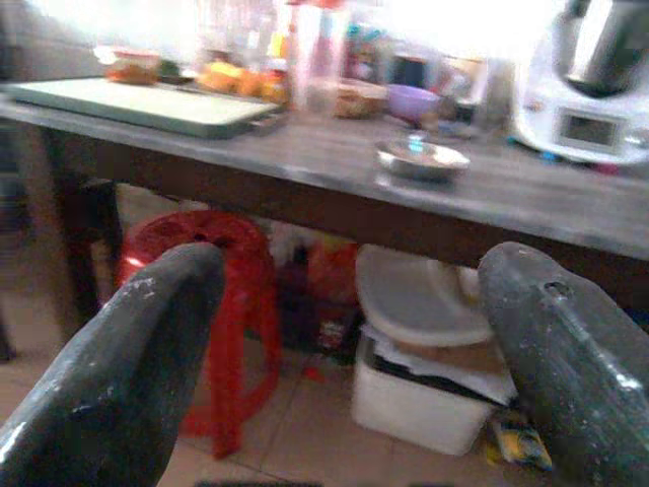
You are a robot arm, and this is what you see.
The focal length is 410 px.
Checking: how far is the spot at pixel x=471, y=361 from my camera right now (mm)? 898
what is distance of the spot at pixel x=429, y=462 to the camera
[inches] 37.4
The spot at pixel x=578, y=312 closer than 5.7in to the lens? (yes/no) yes
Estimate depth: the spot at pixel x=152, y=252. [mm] 768
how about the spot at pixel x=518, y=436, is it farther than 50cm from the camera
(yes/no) yes
